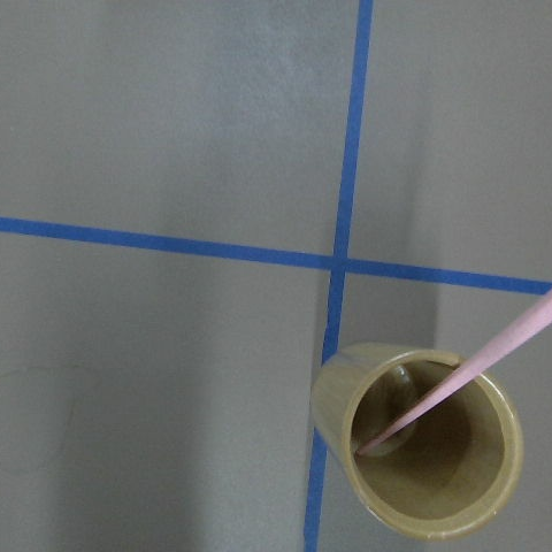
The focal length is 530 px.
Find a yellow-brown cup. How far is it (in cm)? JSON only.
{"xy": [443, 476], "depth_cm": 28.0}
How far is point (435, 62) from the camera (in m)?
0.39
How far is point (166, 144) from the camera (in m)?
0.38
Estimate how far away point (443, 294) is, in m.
0.37
